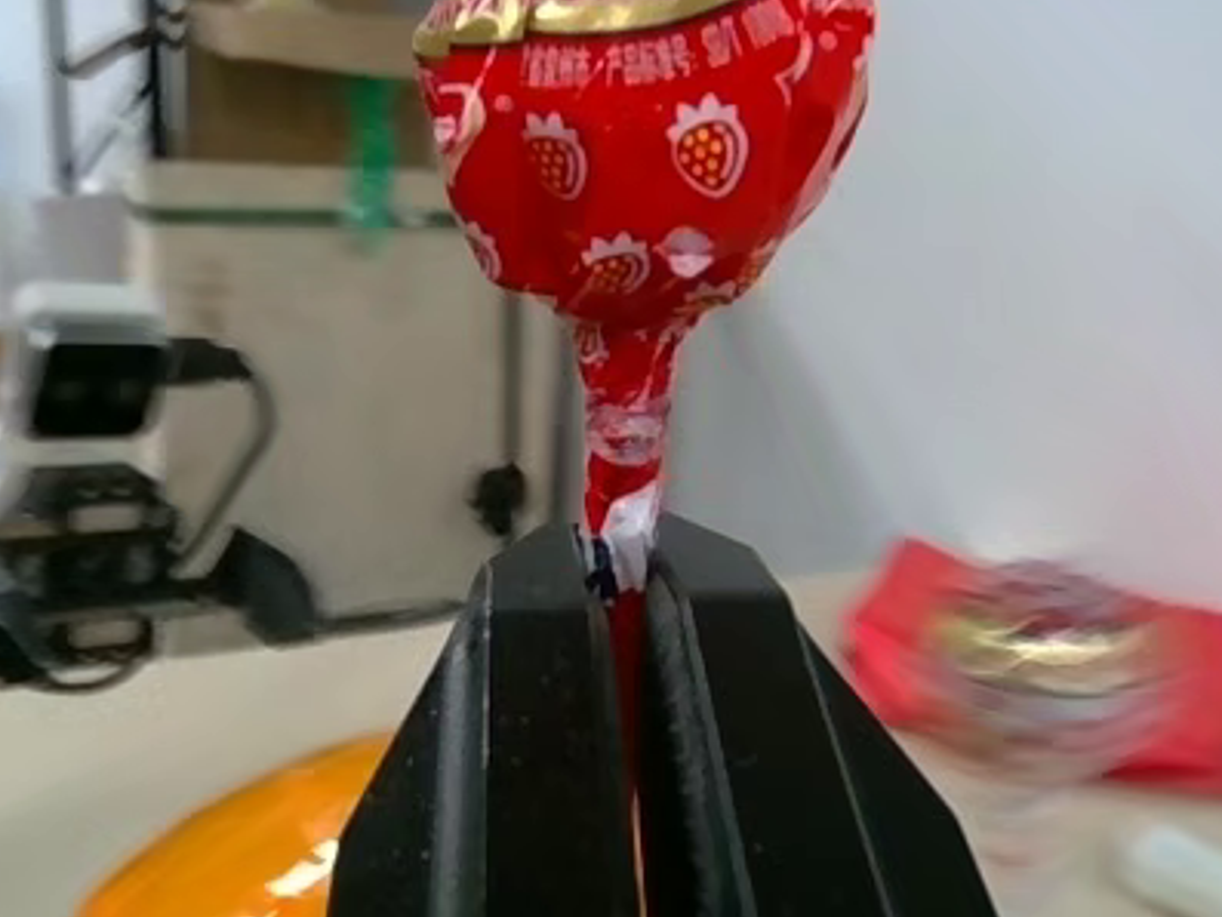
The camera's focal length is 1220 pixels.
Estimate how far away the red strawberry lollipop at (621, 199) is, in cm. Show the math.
Actual size ~ 2.8 cm
Opposite edges: (427, 108), (764, 267)
Size in pixels = sqrt((764 - 427)**2 + (267 - 108)**2) = 373 px
Distance from the camera = focal length * actual size / size in pixels = 1220 * 2.8 / 373 = 9.2 cm
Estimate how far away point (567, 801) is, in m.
0.063
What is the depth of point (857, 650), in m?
0.670
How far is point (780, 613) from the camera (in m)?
0.080
